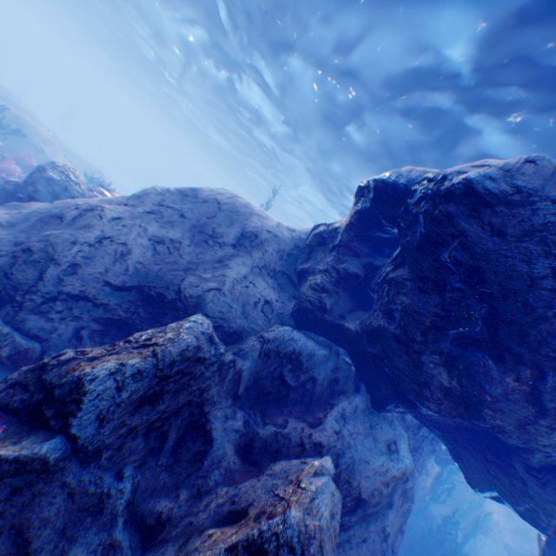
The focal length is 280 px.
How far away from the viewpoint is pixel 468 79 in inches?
293

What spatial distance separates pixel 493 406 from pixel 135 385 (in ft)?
14.6

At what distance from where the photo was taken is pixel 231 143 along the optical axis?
94.1ft

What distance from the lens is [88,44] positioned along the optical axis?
37.7 m

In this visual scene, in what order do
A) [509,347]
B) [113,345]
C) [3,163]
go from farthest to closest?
[3,163], [509,347], [113,345]

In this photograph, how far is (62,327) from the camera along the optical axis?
449 cm

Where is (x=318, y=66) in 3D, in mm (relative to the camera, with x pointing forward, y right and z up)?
(10938, 1589, 8323)

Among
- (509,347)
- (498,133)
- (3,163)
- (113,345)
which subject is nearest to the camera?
(113,345)

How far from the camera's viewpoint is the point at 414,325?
13.0 feet

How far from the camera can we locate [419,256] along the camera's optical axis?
4016 mm

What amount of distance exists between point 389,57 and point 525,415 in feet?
32.3

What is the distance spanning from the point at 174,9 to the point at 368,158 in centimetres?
1321

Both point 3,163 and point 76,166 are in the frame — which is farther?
point 76,166

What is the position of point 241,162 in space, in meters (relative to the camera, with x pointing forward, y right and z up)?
(32.25, -4.18, 13.35)

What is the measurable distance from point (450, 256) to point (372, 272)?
5.24 feet

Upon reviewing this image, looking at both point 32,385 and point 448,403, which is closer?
point 32,385

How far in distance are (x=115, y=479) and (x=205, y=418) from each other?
1053 mm

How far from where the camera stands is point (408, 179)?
425cm

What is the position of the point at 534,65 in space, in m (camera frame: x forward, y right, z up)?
(6.23, 5.76, 4.76)

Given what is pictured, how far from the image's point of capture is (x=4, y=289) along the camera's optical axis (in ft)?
14.9

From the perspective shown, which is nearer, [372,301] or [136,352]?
[136,352]

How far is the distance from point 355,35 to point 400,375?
10.1 meters

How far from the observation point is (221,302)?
467 centimetres
